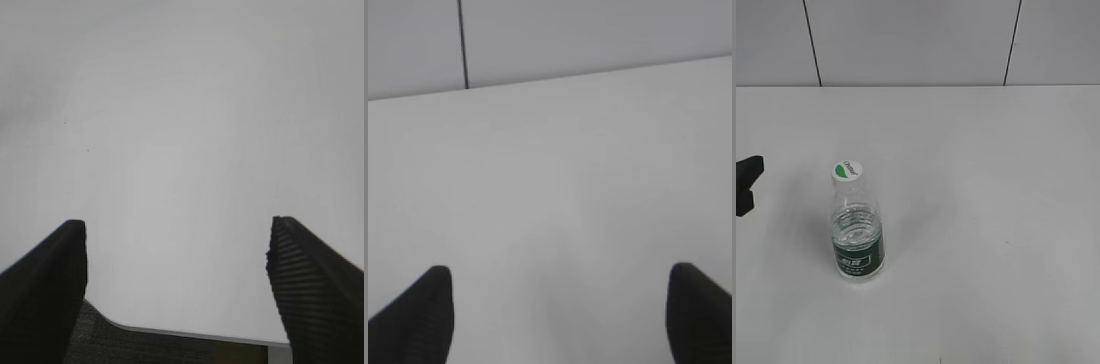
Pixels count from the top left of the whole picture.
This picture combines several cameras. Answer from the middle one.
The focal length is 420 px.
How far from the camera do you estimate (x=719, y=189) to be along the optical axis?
342mm

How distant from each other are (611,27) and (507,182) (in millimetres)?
258

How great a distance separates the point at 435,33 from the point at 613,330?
1.138 ft

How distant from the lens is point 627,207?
1.065ft

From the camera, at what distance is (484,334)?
244 mm

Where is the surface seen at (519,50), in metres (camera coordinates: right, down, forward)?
(-0.035, -0.151, 0.481)

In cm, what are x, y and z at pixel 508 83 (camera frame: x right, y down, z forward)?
(-5.0, -11.9, 50.3)

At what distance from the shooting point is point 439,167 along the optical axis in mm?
360

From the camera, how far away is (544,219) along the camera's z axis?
31.4 centimetres

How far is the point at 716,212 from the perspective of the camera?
32.2 centimetres

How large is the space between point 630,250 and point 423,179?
176 millimetres

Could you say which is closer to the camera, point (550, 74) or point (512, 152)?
point (512, 152)

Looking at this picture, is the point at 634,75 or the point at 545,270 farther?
the point at 634,75

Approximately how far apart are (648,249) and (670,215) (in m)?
0.040

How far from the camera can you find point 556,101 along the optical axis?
1.464 ft

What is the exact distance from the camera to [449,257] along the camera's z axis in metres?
0.285

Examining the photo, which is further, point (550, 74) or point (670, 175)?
point (550, 74)

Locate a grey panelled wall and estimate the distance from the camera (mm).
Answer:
(620, 24), 494 mm
